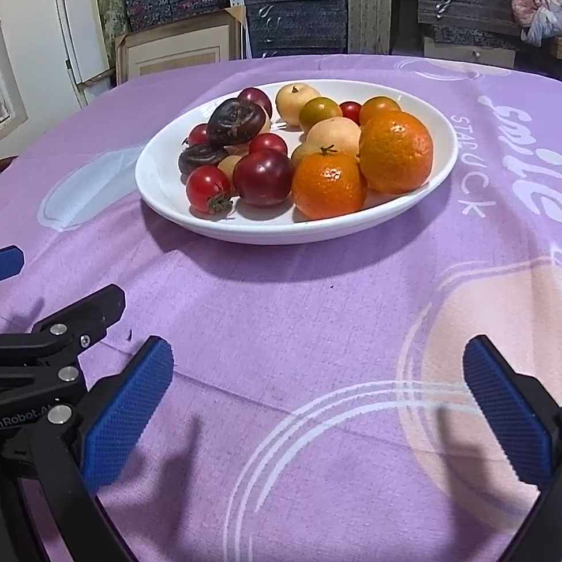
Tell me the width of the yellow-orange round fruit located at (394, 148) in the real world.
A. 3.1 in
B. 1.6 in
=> B
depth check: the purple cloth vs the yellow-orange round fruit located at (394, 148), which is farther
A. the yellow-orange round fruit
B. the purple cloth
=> A
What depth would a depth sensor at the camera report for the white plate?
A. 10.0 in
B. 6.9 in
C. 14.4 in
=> A
